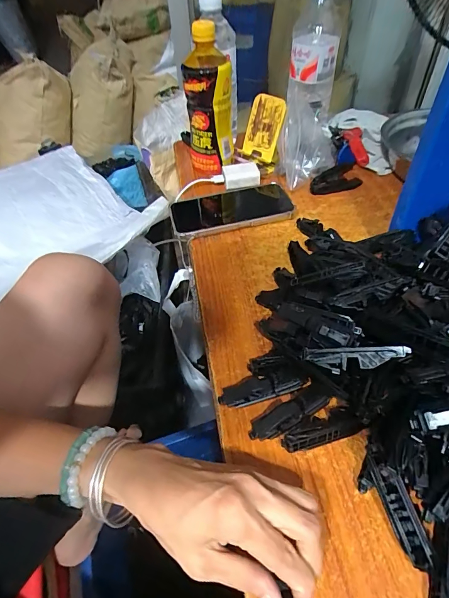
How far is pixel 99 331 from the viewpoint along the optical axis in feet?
1.232

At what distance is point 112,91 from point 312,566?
1.393 meters

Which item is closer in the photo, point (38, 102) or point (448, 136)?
point (448, 136)

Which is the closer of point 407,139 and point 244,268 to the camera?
point 244,268

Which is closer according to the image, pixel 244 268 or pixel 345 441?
pixel 345 441

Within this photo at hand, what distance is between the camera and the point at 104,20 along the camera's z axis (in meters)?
1.423

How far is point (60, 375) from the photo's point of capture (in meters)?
0.352

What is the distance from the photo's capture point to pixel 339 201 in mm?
510

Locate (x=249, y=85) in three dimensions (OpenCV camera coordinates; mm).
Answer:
(109, -936, 1546)

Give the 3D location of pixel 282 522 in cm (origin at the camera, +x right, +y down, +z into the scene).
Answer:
(3.5, 13.3, 21.1)

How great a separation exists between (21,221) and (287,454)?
788 millimetres

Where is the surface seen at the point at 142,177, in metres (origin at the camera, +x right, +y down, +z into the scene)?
(-0.237, -0.351, 1.019)

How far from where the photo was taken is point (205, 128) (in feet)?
1.691

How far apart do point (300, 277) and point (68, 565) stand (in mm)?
476

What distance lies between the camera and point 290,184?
1.676 feet

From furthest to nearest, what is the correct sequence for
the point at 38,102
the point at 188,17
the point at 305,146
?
the point at 38,102 > the point at 188,17 > the point at 305,146

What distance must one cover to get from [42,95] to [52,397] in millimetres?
1203

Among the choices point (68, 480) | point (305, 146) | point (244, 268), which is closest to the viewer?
point (68, 480)

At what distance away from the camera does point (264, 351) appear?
348mm

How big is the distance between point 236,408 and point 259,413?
21mm

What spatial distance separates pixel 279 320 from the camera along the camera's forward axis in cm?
33.3

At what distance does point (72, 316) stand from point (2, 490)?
0.152 metres

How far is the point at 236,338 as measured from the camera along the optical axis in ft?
1.175
